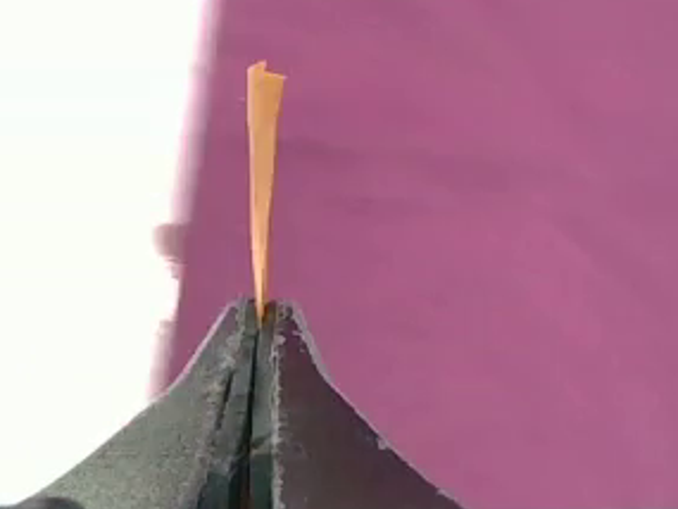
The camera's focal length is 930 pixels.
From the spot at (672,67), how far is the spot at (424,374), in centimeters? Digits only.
14.7
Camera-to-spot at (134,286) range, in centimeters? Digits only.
28.2
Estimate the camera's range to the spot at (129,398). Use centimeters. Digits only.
28.9
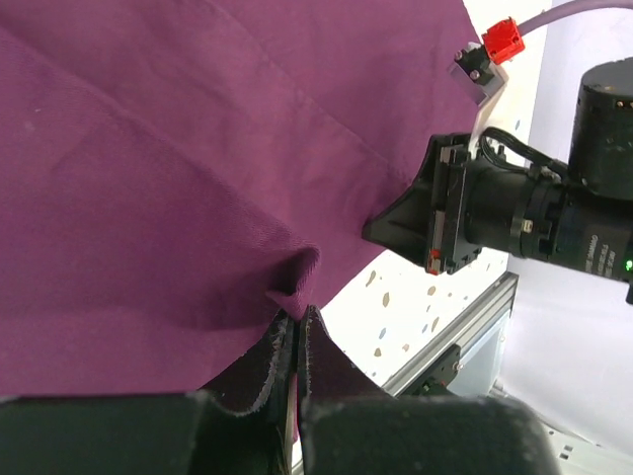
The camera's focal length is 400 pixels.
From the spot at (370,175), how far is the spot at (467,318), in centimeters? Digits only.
38.9
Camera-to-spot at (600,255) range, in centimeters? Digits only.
21.6
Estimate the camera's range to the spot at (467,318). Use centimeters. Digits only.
61.8
